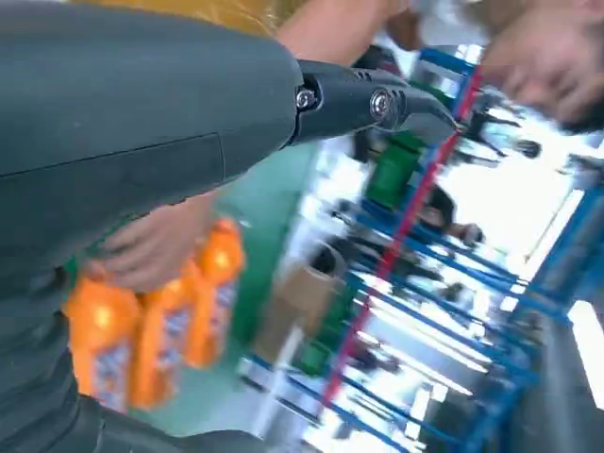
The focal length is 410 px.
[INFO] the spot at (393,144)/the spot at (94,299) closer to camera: spot at (94,299)
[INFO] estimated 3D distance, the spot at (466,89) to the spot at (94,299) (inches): 88.7
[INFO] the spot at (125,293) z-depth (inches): 18.1
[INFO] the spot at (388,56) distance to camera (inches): 36.0
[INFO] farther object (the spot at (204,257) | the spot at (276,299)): spot at (276,299)
